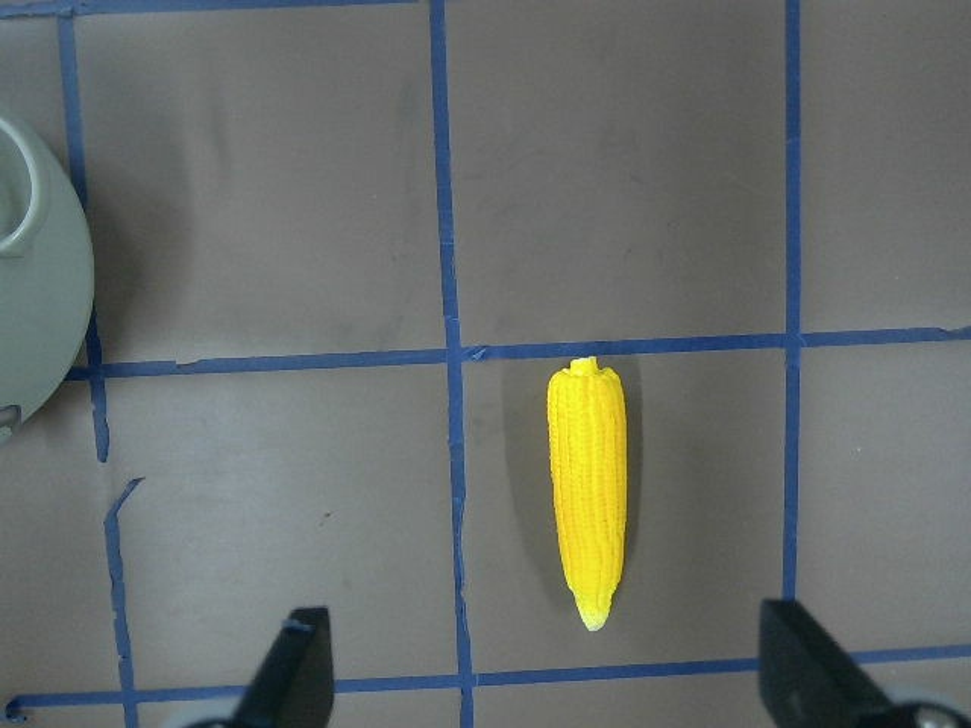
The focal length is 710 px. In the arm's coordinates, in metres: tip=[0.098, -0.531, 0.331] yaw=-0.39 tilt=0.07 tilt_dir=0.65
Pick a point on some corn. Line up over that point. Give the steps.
Corn: pixel (587, 484)
Going straight down, the gripper lands at: (494, 427)
Offset right in the picture ≈ 0.058 m
Offset up in the picture ≈ -0.033 m
Picture right, in the arm's axes = (cos(yaw), sin(yaw)) = (cos(-0.39), sin(-0.39)) = (0.925, -0.380)
Picture up, in the arm's axes = (-sin(yaw), cos(yaw)) = (0.380, 0.925)
Move = offset right × picture right + offset up × picture up = 0.058 × (0.925, -0.380) + (-0.033) × (0.380, 0.925) = (0.041, -0.053) m
Goal = tip + move = (0.098, -0.531) + (0.041, -0.053) = (0.139, -0.584) m
Length of the move = √(0.041² + (-0.053)²) = 0.067 m
Lined up before the move (within 0.02 m)? 0.067 ≥ 0.02, so no
